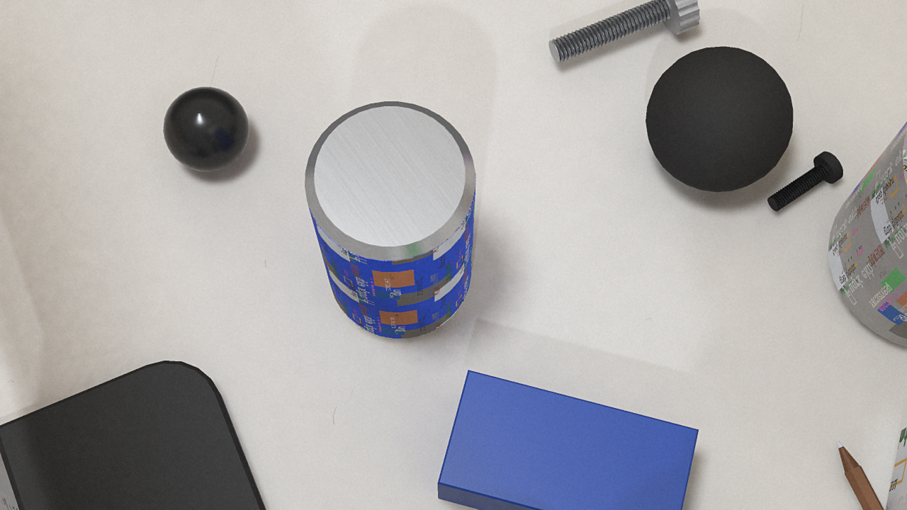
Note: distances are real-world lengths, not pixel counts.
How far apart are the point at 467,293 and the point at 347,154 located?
0.132 metres

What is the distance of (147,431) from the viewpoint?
1.967 feet

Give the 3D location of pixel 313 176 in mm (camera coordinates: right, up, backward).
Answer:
(-54, 30, -518)

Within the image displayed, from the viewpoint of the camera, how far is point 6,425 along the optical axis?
0.600 m

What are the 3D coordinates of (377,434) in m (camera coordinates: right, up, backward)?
(-0.034, -0.081, -0.609)

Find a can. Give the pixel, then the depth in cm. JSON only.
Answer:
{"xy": [394, 216], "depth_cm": 51.3}

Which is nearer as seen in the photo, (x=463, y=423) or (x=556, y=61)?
(x=463, y=423)

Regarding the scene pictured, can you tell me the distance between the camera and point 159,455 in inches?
23.47

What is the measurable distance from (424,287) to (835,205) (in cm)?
21.8

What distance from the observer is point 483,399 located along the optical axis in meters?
0.571

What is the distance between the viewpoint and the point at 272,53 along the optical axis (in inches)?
26.39

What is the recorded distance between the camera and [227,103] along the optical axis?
2.045 ft

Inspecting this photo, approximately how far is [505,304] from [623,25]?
14.8 centimetres

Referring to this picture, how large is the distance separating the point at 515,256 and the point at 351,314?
0.276 feet

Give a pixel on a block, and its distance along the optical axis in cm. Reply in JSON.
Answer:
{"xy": [560, 452], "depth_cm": 56.4}

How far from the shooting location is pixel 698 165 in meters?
0.602

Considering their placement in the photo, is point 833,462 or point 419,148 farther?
point 833,462

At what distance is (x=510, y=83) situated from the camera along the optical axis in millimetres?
665

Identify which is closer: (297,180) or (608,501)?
(608,501)
